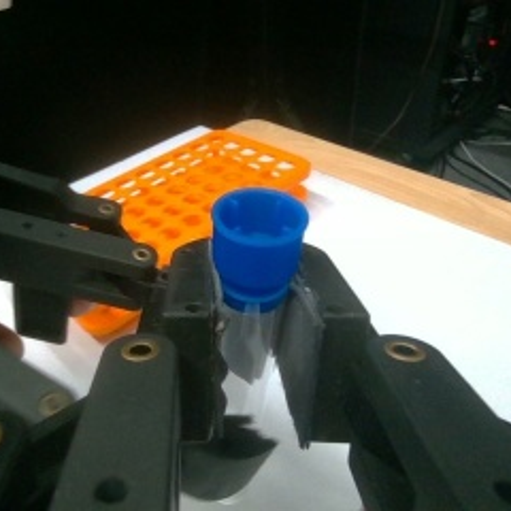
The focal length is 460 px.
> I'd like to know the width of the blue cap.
~1.5 centimetres
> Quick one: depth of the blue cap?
~8.5 centimetres
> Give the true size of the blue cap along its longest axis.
~2.1 centimetres
